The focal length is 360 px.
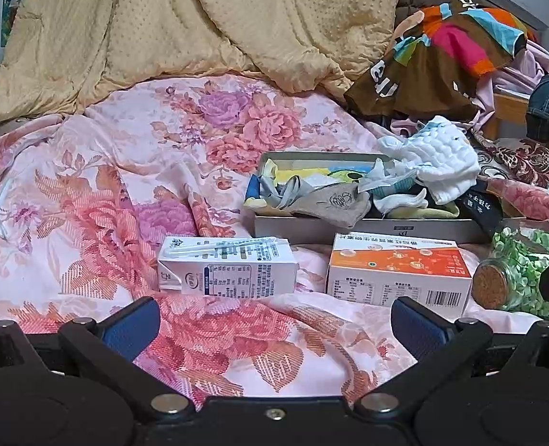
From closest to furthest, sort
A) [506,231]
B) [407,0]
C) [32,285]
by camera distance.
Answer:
[32,285] → [506,231] → [407,0]

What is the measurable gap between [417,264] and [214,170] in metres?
0.393

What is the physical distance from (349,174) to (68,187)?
1.426ft

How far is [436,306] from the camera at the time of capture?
0.935 ft

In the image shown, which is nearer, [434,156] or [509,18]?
[434,156]

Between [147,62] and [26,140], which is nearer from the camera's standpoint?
[26,140]

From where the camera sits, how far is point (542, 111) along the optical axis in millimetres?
501

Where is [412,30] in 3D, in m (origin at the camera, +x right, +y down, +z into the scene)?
(0.364, -0.507, 0.801)

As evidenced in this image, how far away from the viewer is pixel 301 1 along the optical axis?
3.267 ft

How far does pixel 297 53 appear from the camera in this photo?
33.74 inches

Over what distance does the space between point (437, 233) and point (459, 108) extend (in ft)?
1.402

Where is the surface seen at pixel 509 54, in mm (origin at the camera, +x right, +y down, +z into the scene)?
(549, -390, 637)

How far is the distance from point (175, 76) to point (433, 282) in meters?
0.745

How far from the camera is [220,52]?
816 millimetres

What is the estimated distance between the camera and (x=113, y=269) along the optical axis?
0.243 m

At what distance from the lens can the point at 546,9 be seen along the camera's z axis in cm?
143.2

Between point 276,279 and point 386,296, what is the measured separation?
0.095 metres

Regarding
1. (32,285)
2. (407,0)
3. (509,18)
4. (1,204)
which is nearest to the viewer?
(32,285)

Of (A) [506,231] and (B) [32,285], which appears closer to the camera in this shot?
(B) [32,285]

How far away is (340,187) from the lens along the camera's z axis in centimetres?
42.8

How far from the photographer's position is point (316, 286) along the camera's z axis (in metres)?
0.323

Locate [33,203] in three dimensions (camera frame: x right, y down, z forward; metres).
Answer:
(-0.198, -0.015, 0.247)

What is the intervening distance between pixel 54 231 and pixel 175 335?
0.125 metres
